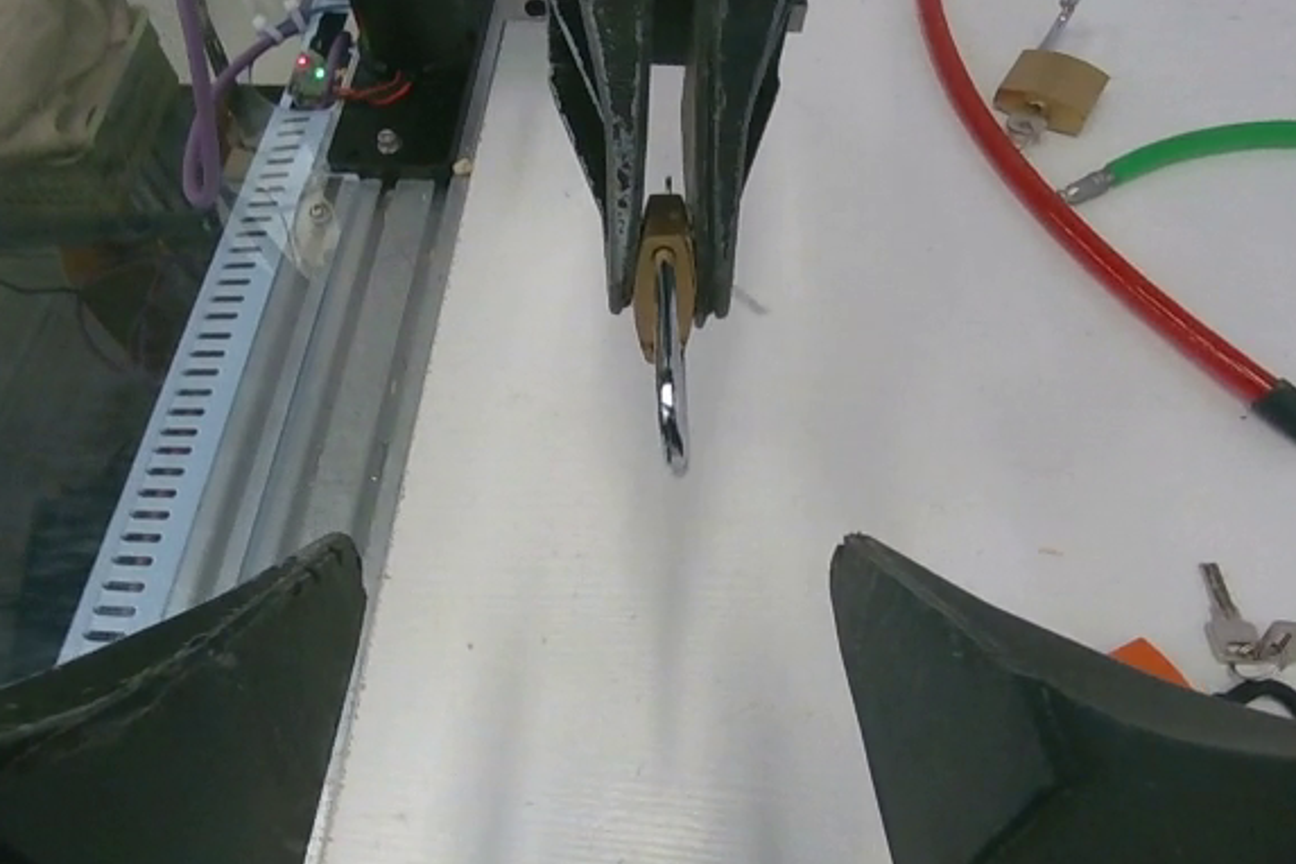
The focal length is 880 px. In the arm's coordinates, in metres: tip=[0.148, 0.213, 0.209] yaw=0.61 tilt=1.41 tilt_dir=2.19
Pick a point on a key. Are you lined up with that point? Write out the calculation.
Key: at (1233, 638)
Spot straight below the gripper: (630, 772)
Gap right in the image ≈ 0.228 m
Gap up in the image ≈ 0.045 m
Image right, in the arm's axes = (cos(yaw), sin(yaw)) = (cos(0.61), sin(0.61)) = (0.820, 0.573)
Image up, in the arm's axes = (-sin(yaw), cos(yaw)) = (-0.573, 0.820)
Move = gap right · image right + gap up · image up = 0.228 · (0.820, 0.573) + 0.045 · (-0.573, 0.820) = (0.161, 0.168) m
Goal = tip + move = (0.148, 0.213) + (0.161, 0.168) = (0.309, 0.381) m
Length of the move = √(0.161² + 0.168²) = 0.233 m
Lined up (within 0.02 m)? 0.233 ≥ 0.02, so no
